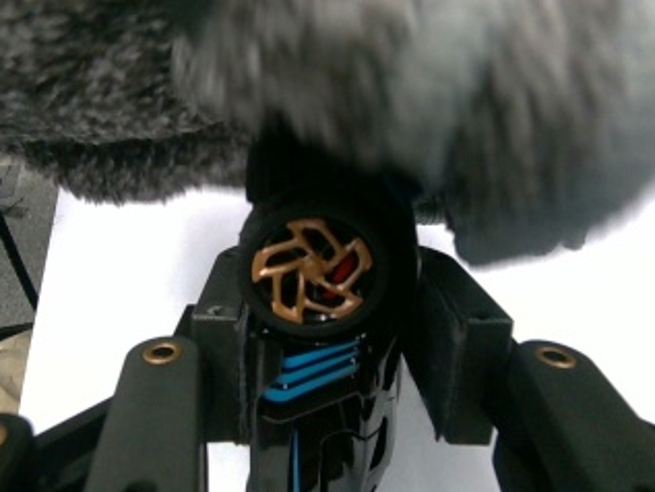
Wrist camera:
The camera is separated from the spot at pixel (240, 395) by 72 millimeters.
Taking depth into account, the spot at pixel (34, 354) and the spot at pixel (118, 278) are 50 millimeters apart.
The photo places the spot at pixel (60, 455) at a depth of 57 millimeters.
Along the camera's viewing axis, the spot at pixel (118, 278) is 213 millimeters out.
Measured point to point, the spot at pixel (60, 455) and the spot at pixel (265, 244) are 42 millimeters apart.
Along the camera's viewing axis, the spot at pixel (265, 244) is 74 millimeters out.
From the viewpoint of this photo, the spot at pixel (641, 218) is 264 millimeters away.
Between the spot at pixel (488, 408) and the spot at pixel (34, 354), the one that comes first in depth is the spot at pixel (488, 408).
